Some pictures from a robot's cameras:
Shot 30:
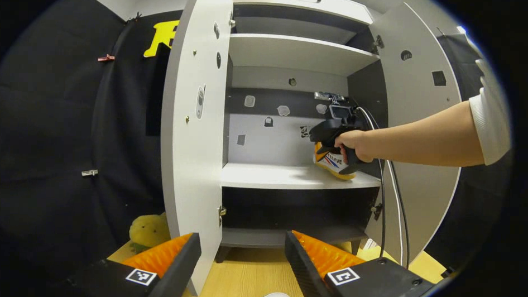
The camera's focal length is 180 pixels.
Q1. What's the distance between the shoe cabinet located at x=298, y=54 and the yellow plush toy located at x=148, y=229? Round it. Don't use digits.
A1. thirty-three inches

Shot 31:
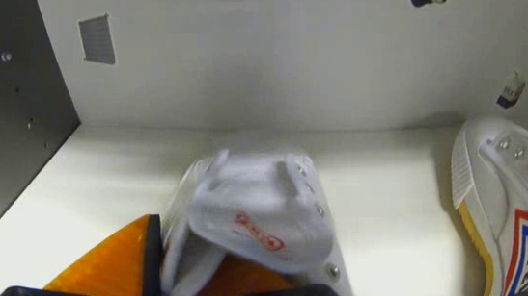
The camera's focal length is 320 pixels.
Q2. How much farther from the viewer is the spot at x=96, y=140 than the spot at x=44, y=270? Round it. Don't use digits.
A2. four inches

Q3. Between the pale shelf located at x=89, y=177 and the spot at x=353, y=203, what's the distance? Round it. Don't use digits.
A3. eight inches

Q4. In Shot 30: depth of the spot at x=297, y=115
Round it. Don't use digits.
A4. twenty-seven inches

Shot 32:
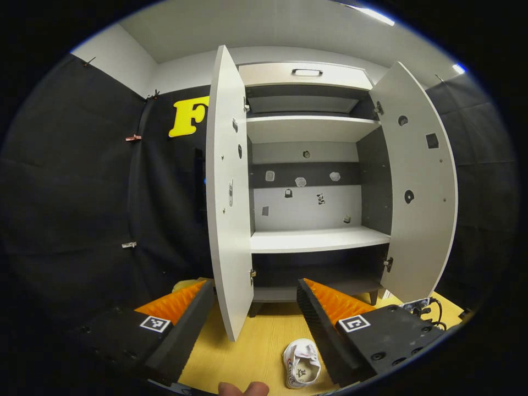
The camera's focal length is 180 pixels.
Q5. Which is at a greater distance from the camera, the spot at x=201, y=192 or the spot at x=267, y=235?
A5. the spot at x=201, y=192

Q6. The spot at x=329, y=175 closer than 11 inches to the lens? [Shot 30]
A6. nope

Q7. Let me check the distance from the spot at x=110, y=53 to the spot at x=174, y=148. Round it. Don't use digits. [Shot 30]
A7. forty-three inches

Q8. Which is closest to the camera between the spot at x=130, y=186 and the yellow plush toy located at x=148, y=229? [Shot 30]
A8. the yellow plush toy located at x=148, y=229

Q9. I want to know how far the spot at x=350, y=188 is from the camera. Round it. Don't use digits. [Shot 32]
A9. twenty-nine inches

